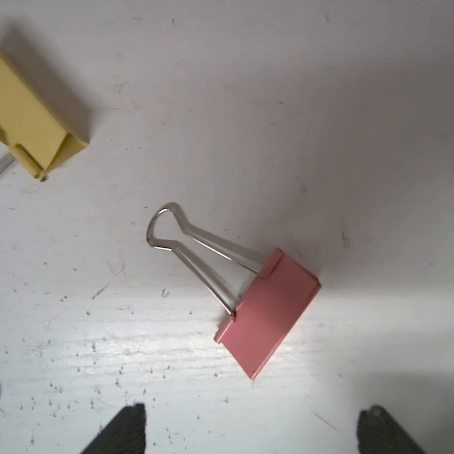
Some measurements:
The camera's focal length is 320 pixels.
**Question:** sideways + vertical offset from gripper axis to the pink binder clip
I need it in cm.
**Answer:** 1.4 cm right, then 0.6 cm up.

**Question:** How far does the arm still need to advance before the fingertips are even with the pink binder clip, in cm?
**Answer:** Approx. 5.7 cm.

